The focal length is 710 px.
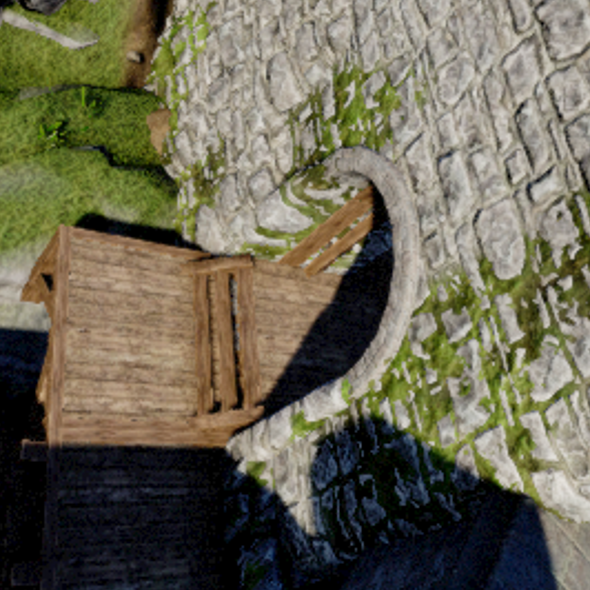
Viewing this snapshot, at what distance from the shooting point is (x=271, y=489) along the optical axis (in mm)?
9868

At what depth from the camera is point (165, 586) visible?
9.42 metres

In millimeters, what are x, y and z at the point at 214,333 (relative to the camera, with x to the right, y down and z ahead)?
(-1231, 584, 11356)

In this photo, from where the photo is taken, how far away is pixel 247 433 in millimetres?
10271

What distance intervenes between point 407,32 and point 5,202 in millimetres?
6954

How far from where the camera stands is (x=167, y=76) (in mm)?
13213

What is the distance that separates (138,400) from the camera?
10250 millimetres

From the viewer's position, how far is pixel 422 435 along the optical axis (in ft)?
24.8

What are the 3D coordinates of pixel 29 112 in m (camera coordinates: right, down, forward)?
(-4.42, -3.11, 12.24)

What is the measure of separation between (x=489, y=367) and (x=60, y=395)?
5705mm

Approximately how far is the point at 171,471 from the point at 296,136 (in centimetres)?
520

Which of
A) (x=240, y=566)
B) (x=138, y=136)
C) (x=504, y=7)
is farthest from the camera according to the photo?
(x=138, y=136)

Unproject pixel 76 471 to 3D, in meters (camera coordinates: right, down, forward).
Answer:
(-2.73, 2.21, 9.42)

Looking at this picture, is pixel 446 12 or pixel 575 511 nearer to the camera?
pixel 575 511

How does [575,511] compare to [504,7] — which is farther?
[504,7]

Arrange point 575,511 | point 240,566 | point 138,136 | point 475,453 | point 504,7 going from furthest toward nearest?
1. point 138,136
2. point 240,566
3. point 504,7
4. point 475,453
5. point 575,511

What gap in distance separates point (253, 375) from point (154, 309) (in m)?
1.82

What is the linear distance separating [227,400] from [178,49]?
6.65 meters

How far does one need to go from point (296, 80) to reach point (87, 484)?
6417 millimetres

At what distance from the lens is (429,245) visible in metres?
7.88

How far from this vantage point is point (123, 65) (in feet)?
43.5

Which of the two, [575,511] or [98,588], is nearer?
[575,511]

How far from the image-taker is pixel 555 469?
6177mm
